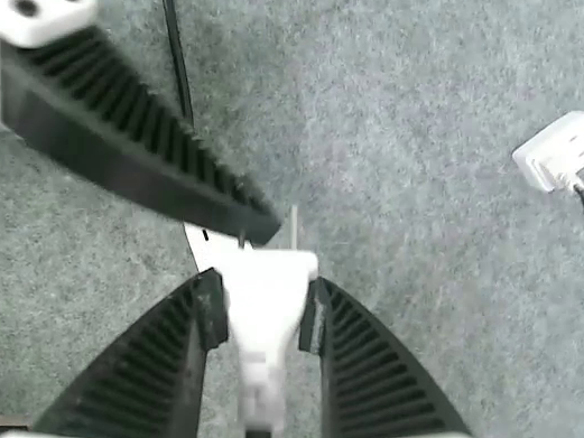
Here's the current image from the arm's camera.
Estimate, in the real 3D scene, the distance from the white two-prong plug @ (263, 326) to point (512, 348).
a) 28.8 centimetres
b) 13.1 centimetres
a) 28.8 centimetres
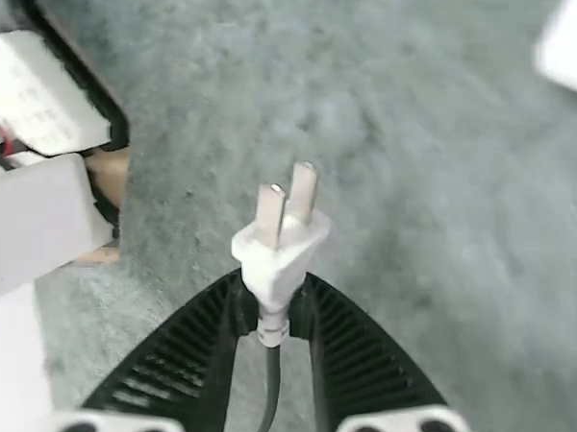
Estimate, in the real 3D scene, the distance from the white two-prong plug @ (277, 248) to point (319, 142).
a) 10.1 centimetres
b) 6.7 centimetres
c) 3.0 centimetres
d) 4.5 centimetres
d) 4.5 centimetres
